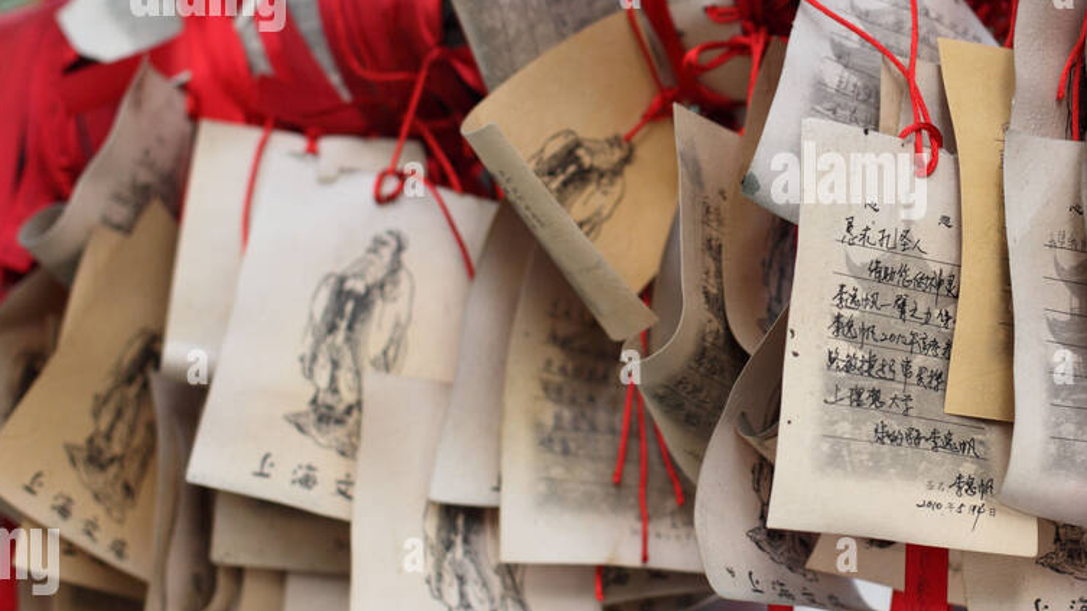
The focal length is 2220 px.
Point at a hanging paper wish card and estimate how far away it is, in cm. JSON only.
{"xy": [881, 361], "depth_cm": 65.2}
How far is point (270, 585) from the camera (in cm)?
81.6
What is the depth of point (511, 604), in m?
0.763
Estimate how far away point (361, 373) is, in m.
0.795
